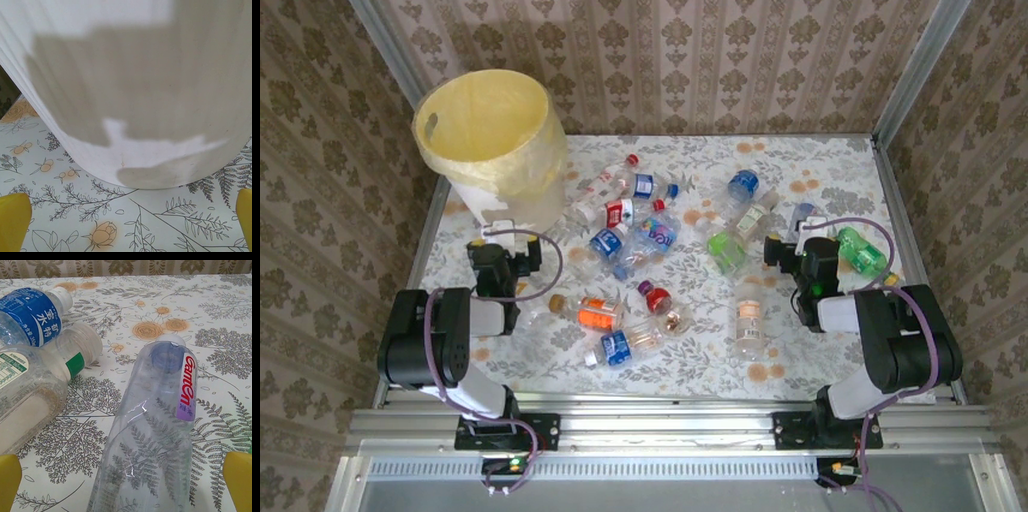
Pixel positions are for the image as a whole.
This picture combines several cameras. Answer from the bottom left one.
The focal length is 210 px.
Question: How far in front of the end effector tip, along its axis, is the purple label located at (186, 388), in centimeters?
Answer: About 6.2 centimeters along the axis.

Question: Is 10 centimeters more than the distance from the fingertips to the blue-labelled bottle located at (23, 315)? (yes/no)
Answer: No

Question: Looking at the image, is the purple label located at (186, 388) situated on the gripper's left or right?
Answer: Looks like right.

